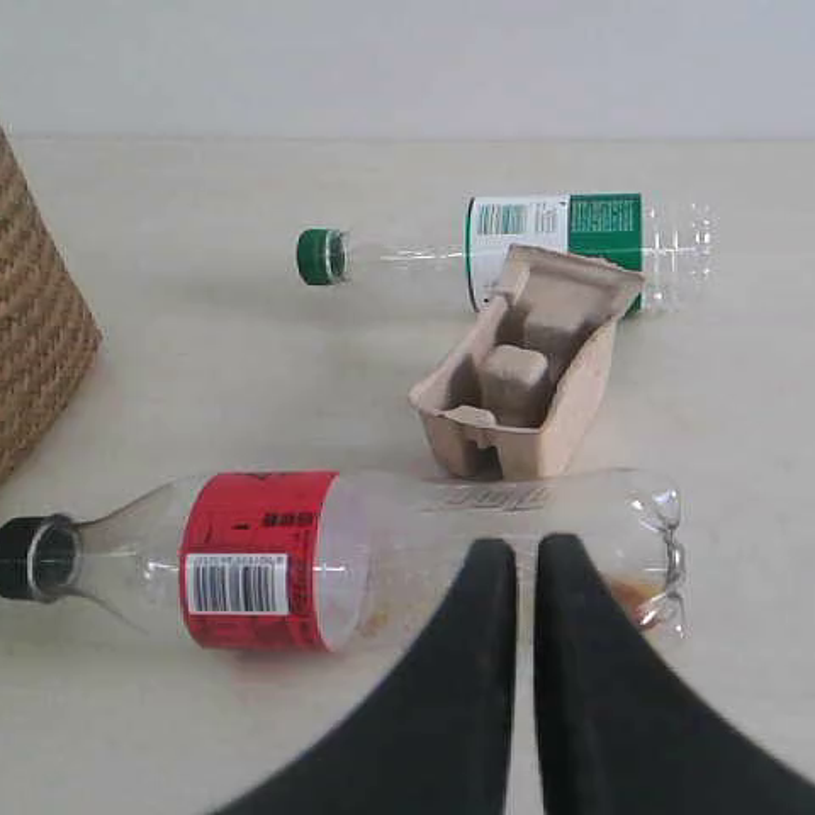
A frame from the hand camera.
> Should the hand be moved left or right to match up with the red-label bottle at (260, 561)?
a) left b) right
a)
> how far forward along the approach axis is the red-label bottle at (260, 561) relative to the finger tips
a) 295 millimetres b) 135 millimetres c) 646 millimetres
b)
